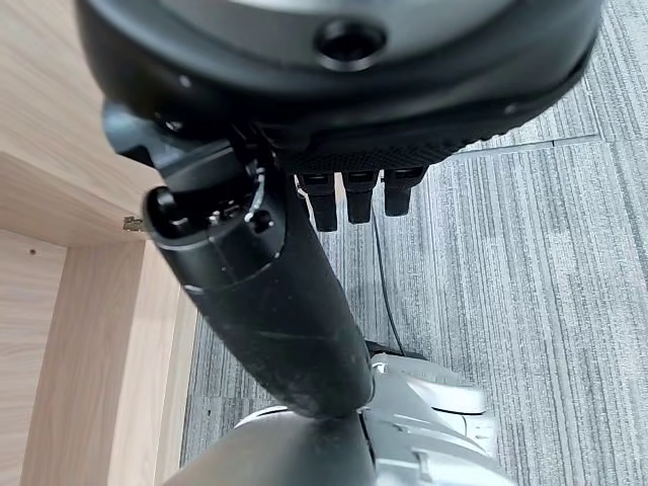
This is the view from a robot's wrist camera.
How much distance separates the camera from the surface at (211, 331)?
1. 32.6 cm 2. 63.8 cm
2.
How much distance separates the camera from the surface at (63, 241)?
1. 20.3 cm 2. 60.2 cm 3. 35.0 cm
2.
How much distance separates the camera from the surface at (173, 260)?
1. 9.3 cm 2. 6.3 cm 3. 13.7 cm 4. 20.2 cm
2.
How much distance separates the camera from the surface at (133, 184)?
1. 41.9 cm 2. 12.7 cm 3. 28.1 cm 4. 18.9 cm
1.
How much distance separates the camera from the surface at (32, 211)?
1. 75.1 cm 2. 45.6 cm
2.
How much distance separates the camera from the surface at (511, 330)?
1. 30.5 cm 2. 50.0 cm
2.
